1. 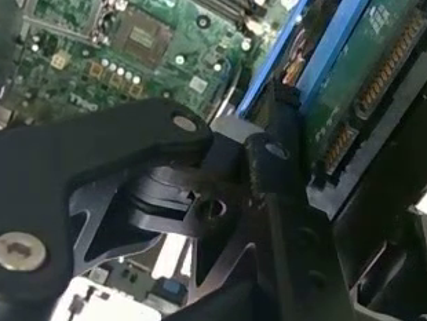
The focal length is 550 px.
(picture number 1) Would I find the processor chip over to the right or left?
left

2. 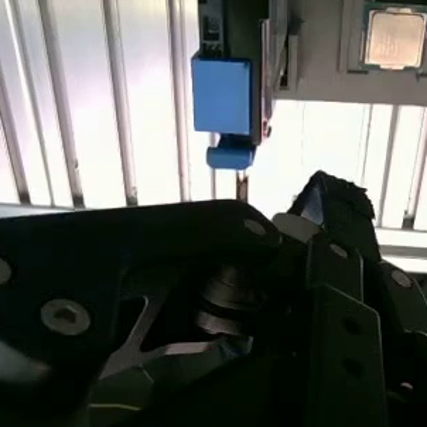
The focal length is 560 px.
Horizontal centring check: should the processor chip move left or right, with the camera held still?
left

